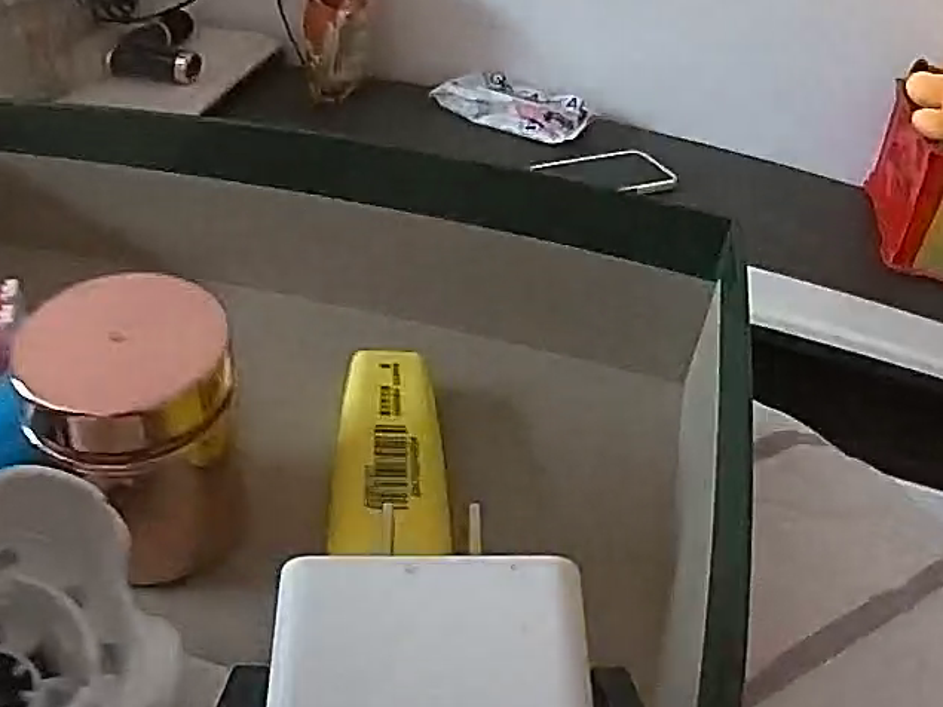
Between the yellow highlighter and the rose-gold jar, the more distant from the lens is the yellow highlighter.
The object referred to as the rose-gold jar is roughly 65 millimeters long.
The direct distance between the rose-gold jar at (124, 369) and the yellow highlighter at (386, 502) works out to 62 millimeters.
